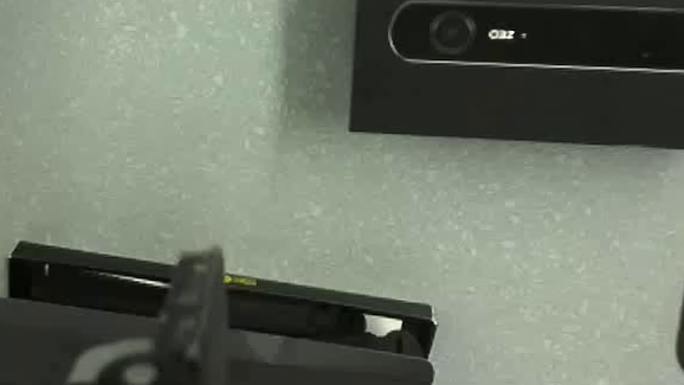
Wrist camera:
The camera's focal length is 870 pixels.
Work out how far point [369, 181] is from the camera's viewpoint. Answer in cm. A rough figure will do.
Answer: About 49 cm
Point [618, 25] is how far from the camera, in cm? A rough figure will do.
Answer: About 36 cm
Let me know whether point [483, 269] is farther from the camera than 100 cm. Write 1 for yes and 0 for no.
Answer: 0
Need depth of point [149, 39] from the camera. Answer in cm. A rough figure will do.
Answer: About 45 cm
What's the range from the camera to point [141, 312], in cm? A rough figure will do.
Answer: About 50 cm
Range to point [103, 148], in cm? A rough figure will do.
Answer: About 48 cm
